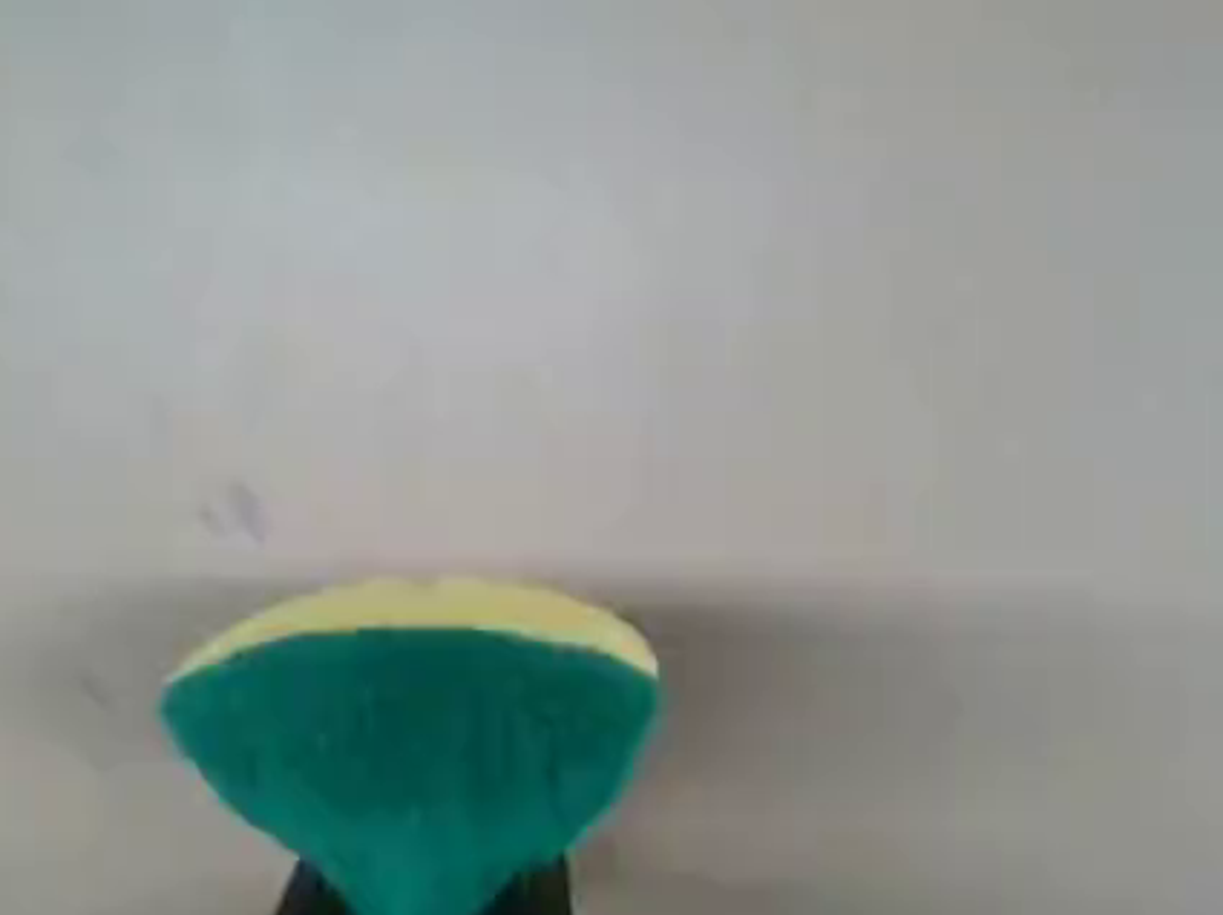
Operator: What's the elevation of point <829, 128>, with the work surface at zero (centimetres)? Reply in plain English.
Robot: Its height is 0.0 cm.
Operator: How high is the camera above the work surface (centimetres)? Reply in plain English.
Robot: It's 18.9 cm up.
